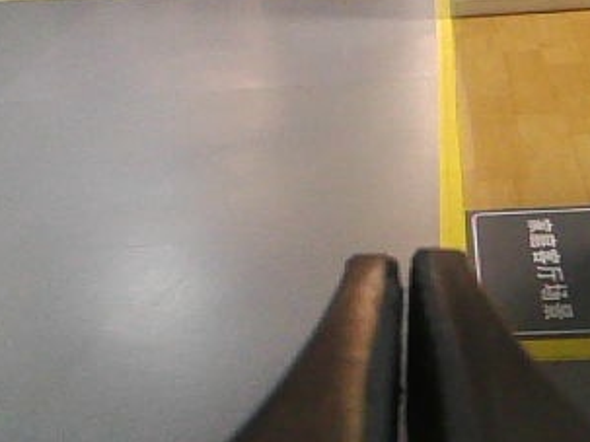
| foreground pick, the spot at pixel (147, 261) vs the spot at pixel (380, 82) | the spot at pixel (147, 261) |
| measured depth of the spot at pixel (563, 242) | 1.85 m |
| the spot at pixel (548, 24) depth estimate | 3.17 m |
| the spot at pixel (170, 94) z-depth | 2.97 m |
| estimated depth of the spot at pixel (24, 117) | 2.94 m |
